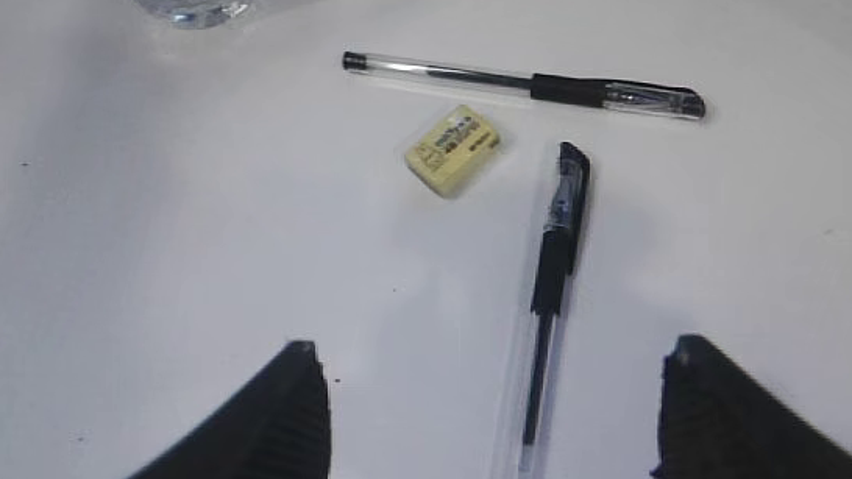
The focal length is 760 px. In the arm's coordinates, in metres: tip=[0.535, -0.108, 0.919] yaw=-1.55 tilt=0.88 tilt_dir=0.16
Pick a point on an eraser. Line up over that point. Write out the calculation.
Eraser: pixel (451, 150)
Going straight down, the gripper lands at: (557, 459)
Gap right in the image ~ -0.034 m
Gap up in the image ~ 0.113 m
Image right, in the arm's axes = (cos(yaw), sin(yaw)) = (cos(-1.55), sin(-1.55)) = (0.021, -1.000)
Image up, in the arm's axes = (-sin(yaw), cos(yaw)) = (1.000, 0.021)
Move = gap right * image right + gap up * image up = -0.034 * (0.021, -1.000) + 0.113 * (1.000, 0.021) = (0.112, 0.036) m
Target = tip + move = (0.535, -0.108) + (0.112, 0.036) = (0.647, -0.072) m
Distance to move = sqrt(0.112**2 + 0.036**2) = 0.118 m
Lined up already (within 0.02 m)? 0.118 >= 0.02, so no
